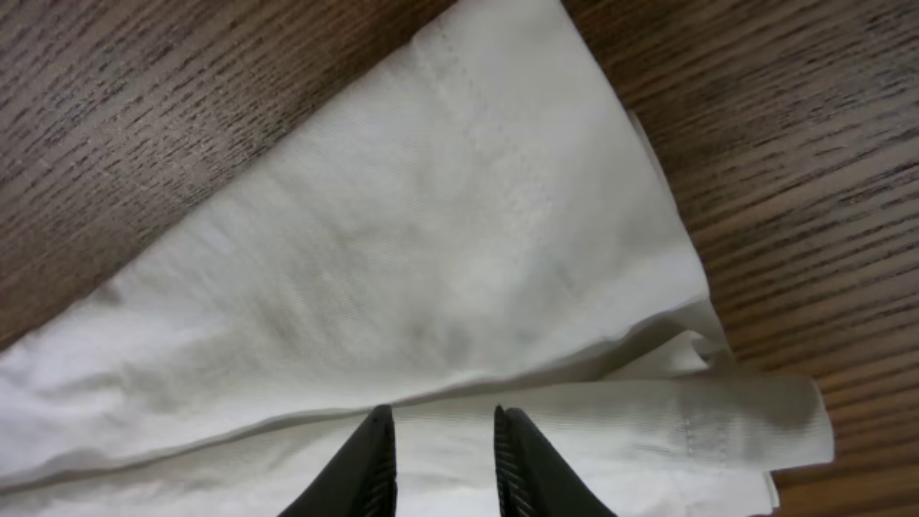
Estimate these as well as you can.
Tell me the gap between the fingertips and the white cloth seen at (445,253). Answer in cm.
=> 4.1
